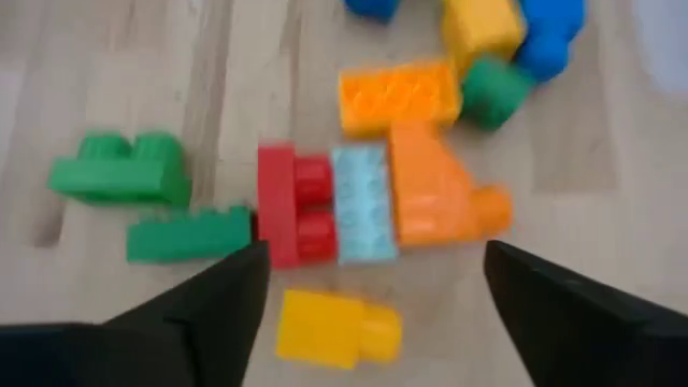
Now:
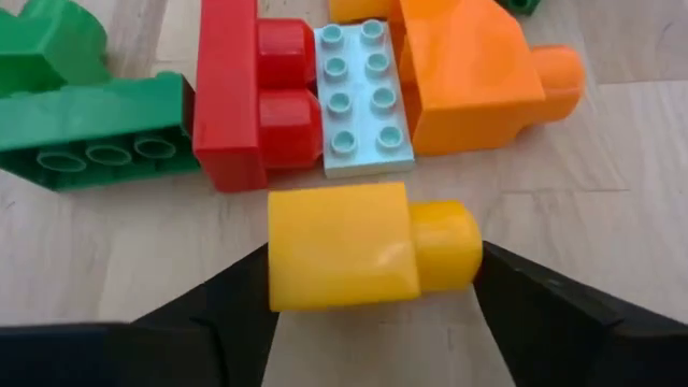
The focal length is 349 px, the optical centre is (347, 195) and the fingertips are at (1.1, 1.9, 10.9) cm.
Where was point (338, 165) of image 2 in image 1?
[347, 259]
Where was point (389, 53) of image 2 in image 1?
[385, 174]
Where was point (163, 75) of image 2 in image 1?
[237, 211]
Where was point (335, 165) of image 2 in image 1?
[346, 259]
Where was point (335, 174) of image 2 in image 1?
[345, 262]
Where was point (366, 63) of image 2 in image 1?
[367, 184]
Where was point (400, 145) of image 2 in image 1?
[388, 248]
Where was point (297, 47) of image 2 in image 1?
[320, 179]
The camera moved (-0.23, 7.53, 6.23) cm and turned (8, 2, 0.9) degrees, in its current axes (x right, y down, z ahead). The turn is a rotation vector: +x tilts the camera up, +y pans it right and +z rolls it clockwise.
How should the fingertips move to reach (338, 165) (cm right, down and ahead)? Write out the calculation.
Same point in image 1: (347, 259)
Lens distortion: small
Corrected for the turn = (347, 259) rotated by (-8, -2, -0.9) degrees = (336, 311)
Parallax in y = 311 - 165 = 146 px
Pixels from centre = 311 - 195 = 116 px
Depth = (focal length * move down - pixels from centre * move ahead) / parallax = (349 * 7.53 - 116 * 6.23) / 146 = (2627.97 - 722.68) / 146 = 1905.29 / 146 = 13.0 cm
Right of the camera = (x - centre x) * depth / focal length = (338 - 347) * 13.0 / 349 = -0.3 cm
Down from the camera = (y - centre y) * depth / focal length = (165 - 195) * 13.0 / 349 = -1.1 cm
Offset = (right, down, depth) - fingertips = (-0.3, -1.1, 13.0) - (1.1, 1.9, 10.9) = (-1.4, -3.0, 2.1) cm
Is that point where the fingertips would close? no
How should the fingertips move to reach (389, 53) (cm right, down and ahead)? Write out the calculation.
Same point in image 1: (385, 174)
Lens distortion: small
Corrected for the turn = (385, 174) rotated by (-8, -2, -0.9) degrees = (373, 222)
Parallax in y = 222 - 53 = 169 px
Pixels from centre = 222 - 195 = 27 px
Depth = (focal length * move down - pixels from centre * move ahead) / parallax = (349 * 7.53 - 27 * 6.23) / 169 = (2627.97 - 168.21) / 169 = 2459.76 / 169 = 14.6 cm
Right of the camera = (x - centre x) * depth / focal length = (389 - 347) * 14.6 / 349 = 1.8 cm
Down from the camera = (y - centre y) * depth / focal length = (53 - 195) * 14.6 / 349 = -5.9 cm
Offset = (right, down, depth) - fingertips = (1.8, -5.9, 14.6) - (1.1, 1.9, 10.9) = (0.7, -7.8, 3.7) cm
Is that point where the fingertips would close? no
